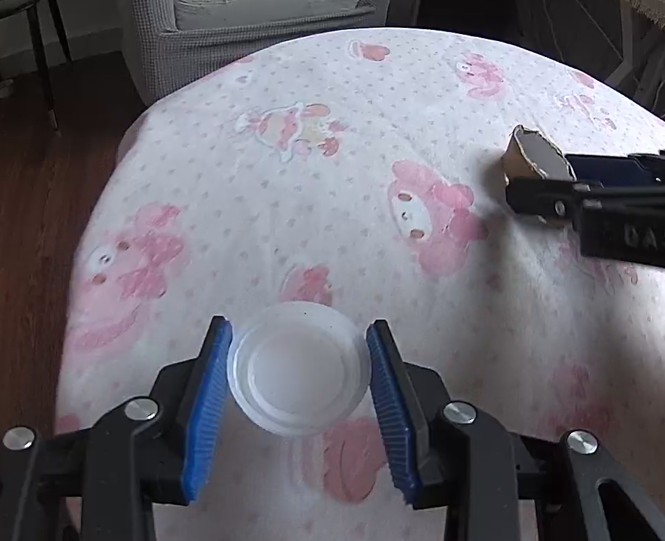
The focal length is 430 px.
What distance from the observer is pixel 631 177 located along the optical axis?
185 millimetres

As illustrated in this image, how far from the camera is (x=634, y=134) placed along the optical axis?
11.14 inches

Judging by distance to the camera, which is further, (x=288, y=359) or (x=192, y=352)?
(x=192, y=352)

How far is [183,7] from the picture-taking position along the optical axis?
74.7 centimetres

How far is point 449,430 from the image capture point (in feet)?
0.244

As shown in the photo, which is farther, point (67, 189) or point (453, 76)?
point (67, 189)

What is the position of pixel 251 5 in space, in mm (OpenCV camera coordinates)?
(-173, -589, 811)

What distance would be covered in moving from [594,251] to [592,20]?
150.6 cm

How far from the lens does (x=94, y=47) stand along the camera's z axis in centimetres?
123.1

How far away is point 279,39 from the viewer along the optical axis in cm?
90.9

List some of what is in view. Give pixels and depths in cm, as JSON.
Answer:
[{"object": "white plastic lid", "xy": [299, 380], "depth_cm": 12.3}]

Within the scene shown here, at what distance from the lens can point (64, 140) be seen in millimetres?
979

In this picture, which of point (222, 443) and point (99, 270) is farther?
point (99, 270)

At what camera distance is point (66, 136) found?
98.7 cm

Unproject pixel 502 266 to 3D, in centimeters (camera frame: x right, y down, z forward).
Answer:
(7.8, 0.0, 18.6)

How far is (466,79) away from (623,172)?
0.149 meters

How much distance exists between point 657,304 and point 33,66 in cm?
182.1

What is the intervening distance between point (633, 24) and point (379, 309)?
3.886ft
